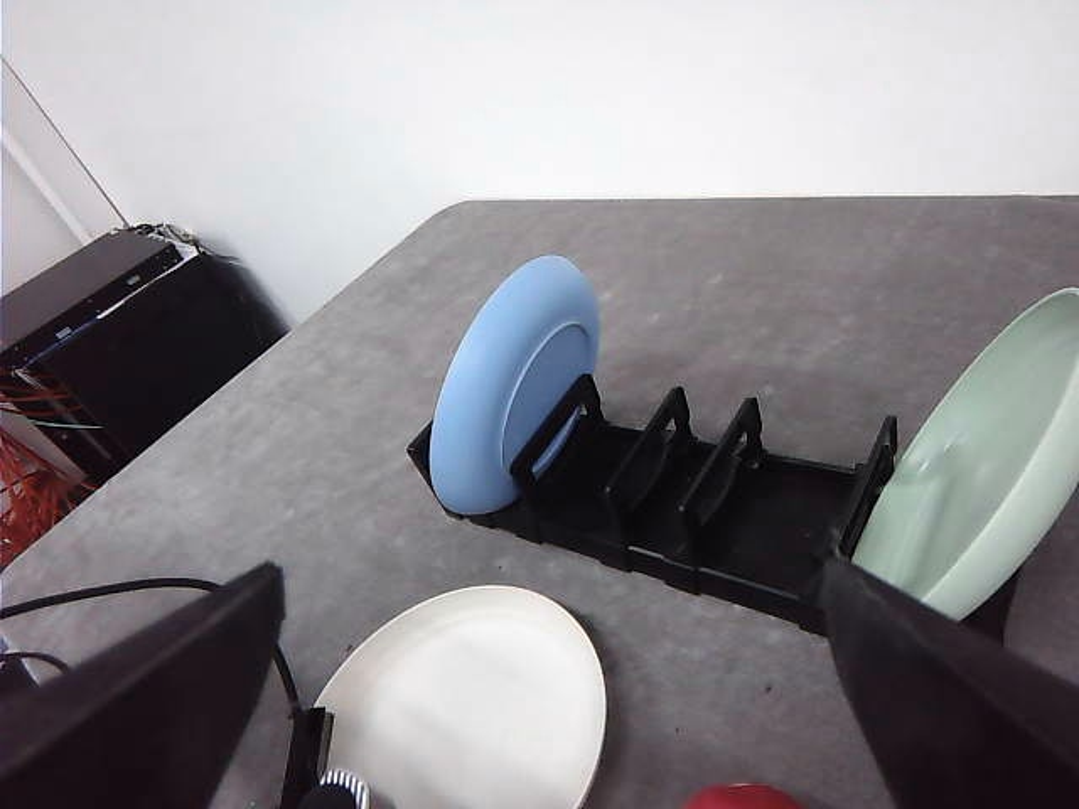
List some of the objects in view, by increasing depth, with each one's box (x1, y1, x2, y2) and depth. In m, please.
1. light green plate: [853, 288, 1079, 619], 0.417 m
2. white plate: [317, 587, 605, 809], 0.485 m
3. blue plate: [430, 256, 599, 514], 0.498 m
4. black dish rack: [445, 374, 1015, 637], 0.515 m
5. black computer case: [0, 228, 285, 482], 1.618 m

